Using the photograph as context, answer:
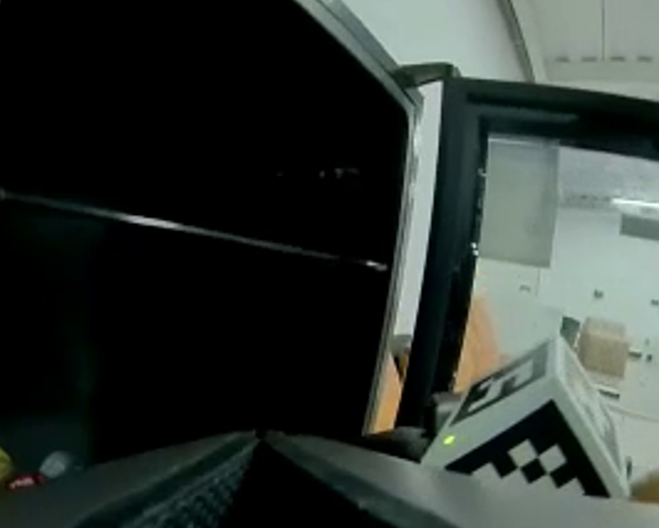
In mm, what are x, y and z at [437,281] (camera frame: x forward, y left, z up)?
(335, -95, -15)

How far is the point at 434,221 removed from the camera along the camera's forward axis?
1.089 ft

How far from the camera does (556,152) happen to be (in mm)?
325

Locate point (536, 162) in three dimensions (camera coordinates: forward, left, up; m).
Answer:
(0.329, -0.192, 0.091)

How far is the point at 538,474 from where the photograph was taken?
0.443 ft

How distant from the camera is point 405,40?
44.48 inches

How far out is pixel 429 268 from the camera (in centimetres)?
33.7

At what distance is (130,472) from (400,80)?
0.344 metres

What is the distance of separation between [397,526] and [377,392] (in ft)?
1.047

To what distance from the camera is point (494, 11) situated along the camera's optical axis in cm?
225.3

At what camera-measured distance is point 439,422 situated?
0.197m

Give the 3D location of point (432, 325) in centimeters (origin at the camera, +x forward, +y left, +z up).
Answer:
(34.0, -9.3, -5.5)

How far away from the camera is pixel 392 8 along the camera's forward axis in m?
1.047

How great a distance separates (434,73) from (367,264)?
189mm

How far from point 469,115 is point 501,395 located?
25.1 centimetres

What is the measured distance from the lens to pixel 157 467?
79mm

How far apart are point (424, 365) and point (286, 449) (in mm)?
270
